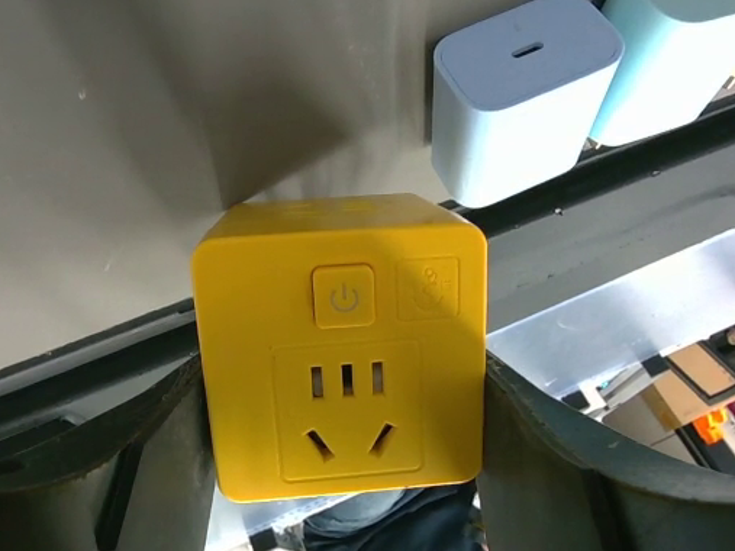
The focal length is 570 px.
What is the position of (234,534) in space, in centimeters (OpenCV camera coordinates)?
(-14.5, 28.1, 60.0)

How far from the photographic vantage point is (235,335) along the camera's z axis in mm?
111

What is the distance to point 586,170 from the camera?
0.871 feet

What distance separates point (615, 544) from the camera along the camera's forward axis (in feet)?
0.217

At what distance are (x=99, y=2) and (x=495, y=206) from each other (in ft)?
0.616

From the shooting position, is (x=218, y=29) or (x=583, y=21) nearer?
(x=218, y=29)

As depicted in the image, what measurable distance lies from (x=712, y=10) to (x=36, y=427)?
26.2cm

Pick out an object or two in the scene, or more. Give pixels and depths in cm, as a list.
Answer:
- pale blue cube (524, 92): 13.3 cm

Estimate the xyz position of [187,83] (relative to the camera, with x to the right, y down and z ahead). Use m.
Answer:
(-0.039, -0.042, 0.122)

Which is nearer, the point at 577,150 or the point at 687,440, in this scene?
the point at 577,150

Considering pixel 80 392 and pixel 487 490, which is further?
pixel 80 392

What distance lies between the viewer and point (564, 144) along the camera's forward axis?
158 millimetres

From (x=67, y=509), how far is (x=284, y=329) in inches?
2.22

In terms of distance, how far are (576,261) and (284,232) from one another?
24.5 cm

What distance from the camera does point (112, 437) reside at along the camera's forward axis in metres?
0.085

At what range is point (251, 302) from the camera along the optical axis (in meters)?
0.110

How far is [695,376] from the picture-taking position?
7.099ft

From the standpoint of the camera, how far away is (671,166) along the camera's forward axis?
274 millimetres
